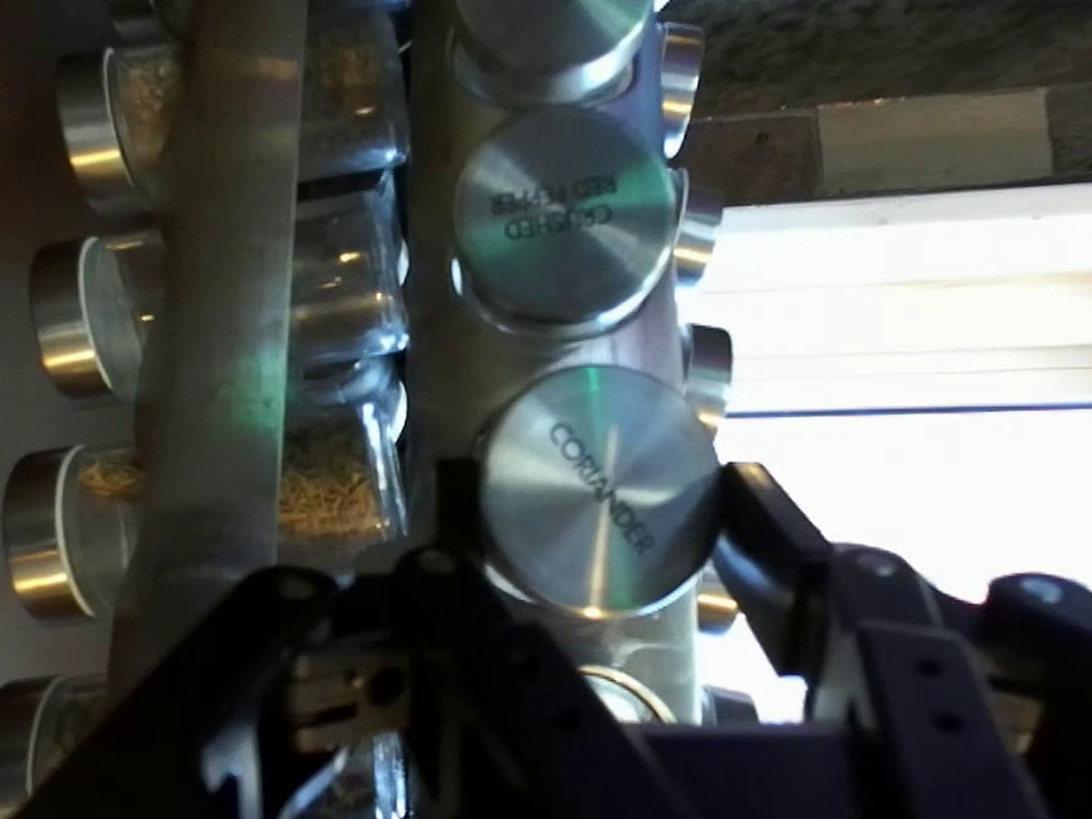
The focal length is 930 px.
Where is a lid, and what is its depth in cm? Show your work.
Position in the image: (597, 459)
Endpoints: (600, 367), (600, 618)
Span in the image = 618 − 367 = 251 px
Actual span ≈ 4.2 cm
Depth = focal length × actual span ÷ span in the image = 930 × 4.2 ÷ 251 = 15.6 cm
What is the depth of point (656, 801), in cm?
7.6
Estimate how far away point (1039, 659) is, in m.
0.11
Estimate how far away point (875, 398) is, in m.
0.45
